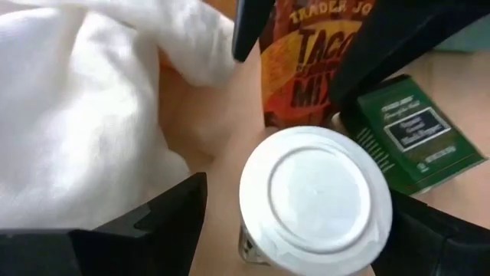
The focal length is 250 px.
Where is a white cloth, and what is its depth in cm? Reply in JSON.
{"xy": [89, 163], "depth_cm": 6.6}
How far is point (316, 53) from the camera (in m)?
0.14
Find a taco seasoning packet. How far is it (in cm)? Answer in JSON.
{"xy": [311, 27], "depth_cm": 12.8}
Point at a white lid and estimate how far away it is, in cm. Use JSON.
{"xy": [315, 200], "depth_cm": 7.0}
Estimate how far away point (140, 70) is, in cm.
9.2
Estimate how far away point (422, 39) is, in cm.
7.9
